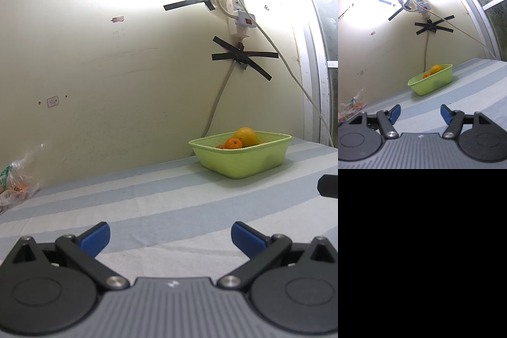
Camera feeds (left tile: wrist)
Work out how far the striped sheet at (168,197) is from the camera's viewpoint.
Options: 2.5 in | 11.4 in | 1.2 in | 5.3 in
11.4 in
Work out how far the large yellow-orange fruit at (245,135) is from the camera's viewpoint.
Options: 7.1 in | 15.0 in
15.0 in
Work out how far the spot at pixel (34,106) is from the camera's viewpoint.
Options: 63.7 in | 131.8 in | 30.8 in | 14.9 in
14.9 in
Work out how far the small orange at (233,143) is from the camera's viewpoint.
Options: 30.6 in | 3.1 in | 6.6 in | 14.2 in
14.2 in
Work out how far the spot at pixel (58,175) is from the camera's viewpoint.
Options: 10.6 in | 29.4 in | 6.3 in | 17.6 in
17.6 in
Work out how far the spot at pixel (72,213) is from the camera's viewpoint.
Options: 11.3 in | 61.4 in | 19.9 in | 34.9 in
11.3 in
